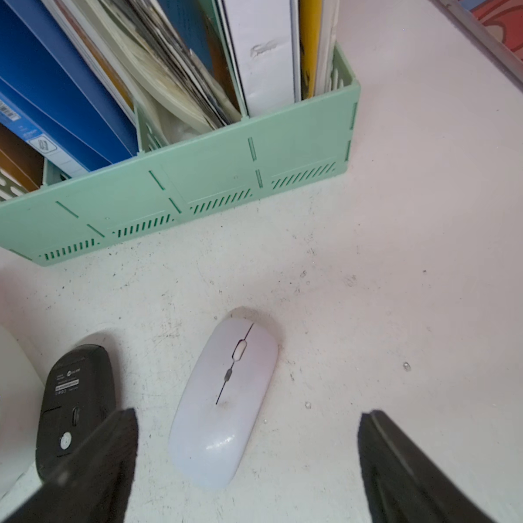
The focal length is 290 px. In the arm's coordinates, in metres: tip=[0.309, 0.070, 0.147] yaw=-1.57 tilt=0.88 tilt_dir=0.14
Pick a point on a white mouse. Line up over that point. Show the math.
White mouse: at (228, 382)
Where the gripper would land: (286, 409)
Gap right in the image ≈ -0.040 m
Gap up in the image ≈ 0.017 m
Image right, in the arm's axes = (cos(yaw), sin(yaw)) = (cos(-1.57), sin(-1.57)) = (0.001, -1.000)
Image up, in the arm's axes = (-sin(yaw), cos(yaw)) = (1.000, 0.001)
Move = gap right · image right + gap up · image up = -0.040 · (0.001, -1.000) + 0.017 · (1.000, 0.001) = (0.017, 0.040) m
New position = tip + move = (0.309, 0.070) + (0.017, 0.040) = (0.326, 0.110) m
Length of the move = √(0.017² + 0.040²) = 0.043 m
Already lined up (within 0.02 m)? 0.043 ≥ 0.02, so no
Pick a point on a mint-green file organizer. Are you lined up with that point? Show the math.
Mint-green file organizer: at (266, 155)
Where the gripper would land: (286, 409)
Gap right in the image ≈ -0.006 m
Gap up in the image ≈ 0.179 m
Image right, in the arm's axes = (cos(yaw), sin(yaw)) = (cos(-1.57), sin(-1.57)) = (0.001, -1.000)
Image up, in the arm's axes = (-sin(yaw), cos(yaw)) = (1.000, 0.001)
Move = gap right · image right + gap up · image up = -0.006 · (0.001, -1.000) + 0.179 · (1.000, 0.001) = (0.179, 0.006) m
New position = tip + move = (0.309, 0.070) + (0.179, 0.006) = (0.488, 0.076) m
Length of the move = √(0.179² + 0.006²) = 0.179 m
Lined up (within 0.02 m)? 0.179 ≥ 0.02, so no
